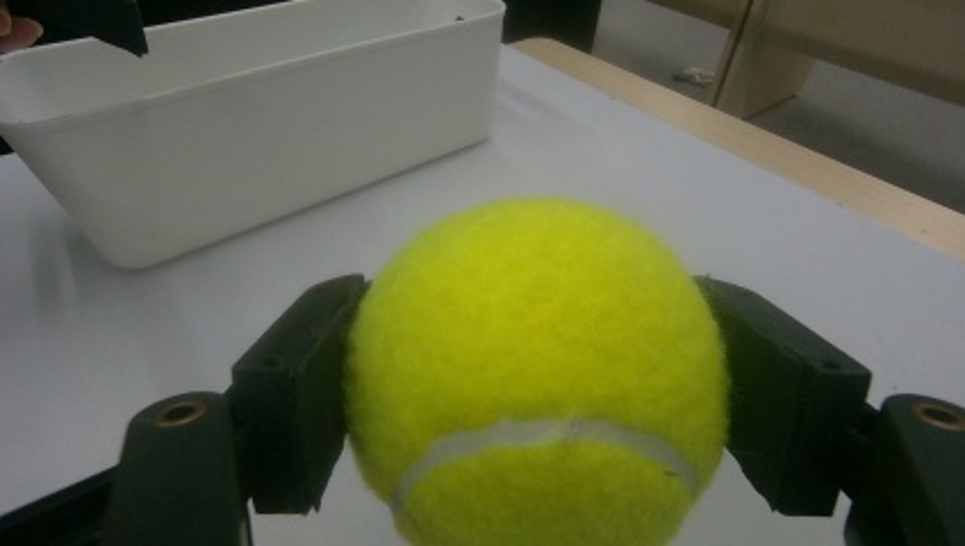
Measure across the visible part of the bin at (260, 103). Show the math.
Real span ≈ 26.1 cm
Edges: (30, 168), (495, 82)
Span in pixels = √((495 − 30)² + (168 − 82)²) = 473 px
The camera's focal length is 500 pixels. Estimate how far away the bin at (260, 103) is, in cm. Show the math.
Distance from the camera = focal length × real span / span in pixels = 500 × 26.1 / 473 = 27.6 cm
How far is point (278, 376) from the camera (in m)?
0.07
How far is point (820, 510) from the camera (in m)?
0.07
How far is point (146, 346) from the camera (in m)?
0.24
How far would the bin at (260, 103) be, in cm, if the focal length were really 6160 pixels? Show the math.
Distance from the camera = focal length × real span / span in pixels = 6160 × 26.1 / 473 = 339.9 cm
